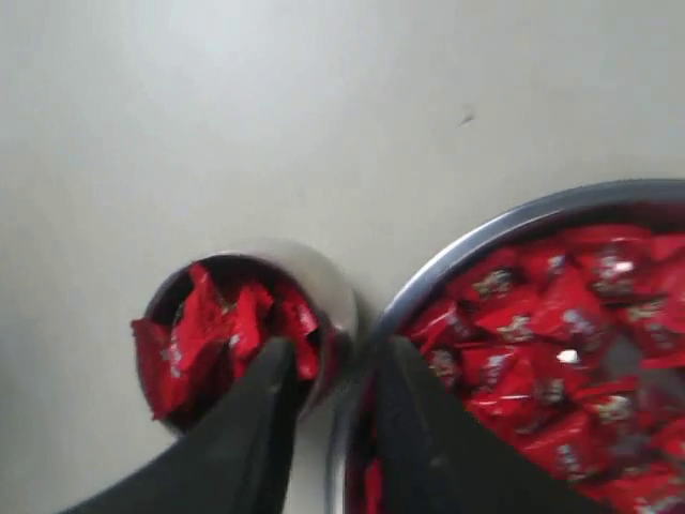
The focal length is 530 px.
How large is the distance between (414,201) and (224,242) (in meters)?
0.096

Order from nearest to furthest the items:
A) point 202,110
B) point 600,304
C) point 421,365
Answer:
1. point 421,365
2. point 600,304
3. point 202,110

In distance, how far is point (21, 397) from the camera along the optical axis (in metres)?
0.279

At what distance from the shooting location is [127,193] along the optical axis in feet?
0.891

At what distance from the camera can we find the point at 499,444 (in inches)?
2.96

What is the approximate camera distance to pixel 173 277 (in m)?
0.183

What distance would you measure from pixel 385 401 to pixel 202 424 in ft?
0.113

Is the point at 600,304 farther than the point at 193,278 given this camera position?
Yes

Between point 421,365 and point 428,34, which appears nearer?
point 421,365

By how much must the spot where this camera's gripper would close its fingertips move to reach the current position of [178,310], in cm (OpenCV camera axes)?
(-5.8, -0.5, 7.0)

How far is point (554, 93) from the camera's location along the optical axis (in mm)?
236

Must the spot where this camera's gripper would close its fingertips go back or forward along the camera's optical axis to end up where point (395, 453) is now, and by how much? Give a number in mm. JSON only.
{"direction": "back", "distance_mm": 29}

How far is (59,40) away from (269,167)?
133 millimetres

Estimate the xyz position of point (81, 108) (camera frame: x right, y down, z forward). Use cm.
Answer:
(-13.4, -6.5, 27.6)

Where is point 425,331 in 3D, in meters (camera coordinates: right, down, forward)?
(0.036, 0.041, 0.223)

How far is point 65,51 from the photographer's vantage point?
0.911ft

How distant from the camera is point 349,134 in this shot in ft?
0.828

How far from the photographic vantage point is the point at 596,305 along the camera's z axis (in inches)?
8.52

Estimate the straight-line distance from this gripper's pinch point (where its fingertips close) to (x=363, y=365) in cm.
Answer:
9.7

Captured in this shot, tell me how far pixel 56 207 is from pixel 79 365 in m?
0.083

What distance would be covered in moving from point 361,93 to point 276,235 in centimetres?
7.9

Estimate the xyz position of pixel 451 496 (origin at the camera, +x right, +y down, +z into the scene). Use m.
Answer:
(0.013, 0.031, 0.062)

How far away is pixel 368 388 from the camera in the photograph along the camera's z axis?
216 millimetres

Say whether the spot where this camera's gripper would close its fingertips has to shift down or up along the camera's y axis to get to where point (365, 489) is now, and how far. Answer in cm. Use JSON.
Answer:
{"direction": "down", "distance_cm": 7.5}

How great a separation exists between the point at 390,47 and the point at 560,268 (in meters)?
0.125

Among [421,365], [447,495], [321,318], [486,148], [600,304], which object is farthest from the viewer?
[486,148]

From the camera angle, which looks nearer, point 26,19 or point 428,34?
point 428,34
